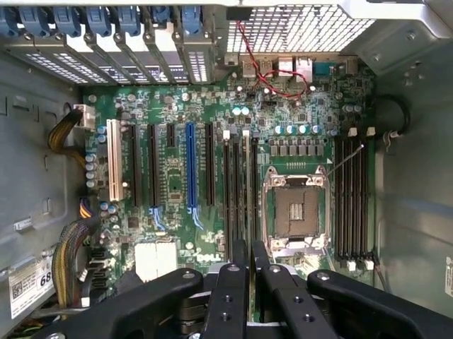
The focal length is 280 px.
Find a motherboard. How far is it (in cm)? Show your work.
Location: (197, 169)
Edges: (86, 177), (373, 172)
Size in pixels = sqrt((373 - 86)^2 + (177 - 172)^2) = 287 px
Actual size: about 31.9 cm
Distance from the camera = focal length * actual size / size in pixels = 280 * 31.9 / 287 = 31.1 cm
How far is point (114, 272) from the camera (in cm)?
31.2
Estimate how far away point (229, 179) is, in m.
0.309
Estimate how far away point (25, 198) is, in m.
0.222
